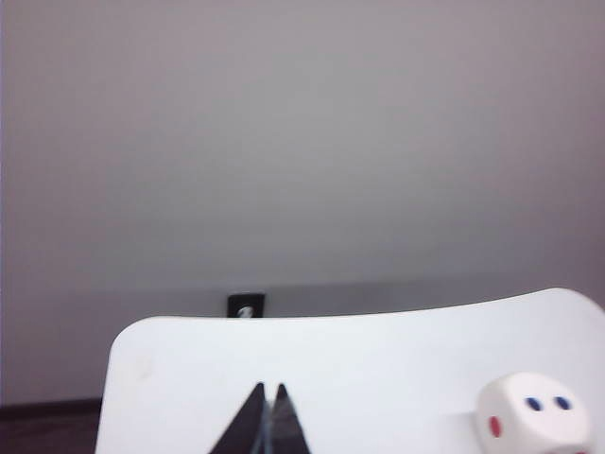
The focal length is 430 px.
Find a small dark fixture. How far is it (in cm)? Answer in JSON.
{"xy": [247, 305], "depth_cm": 102.9}
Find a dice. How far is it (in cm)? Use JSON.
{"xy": [531, 420], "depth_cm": 40.4}
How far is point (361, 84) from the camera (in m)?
0.759
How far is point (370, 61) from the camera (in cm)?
73.8
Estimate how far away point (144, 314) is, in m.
0.978
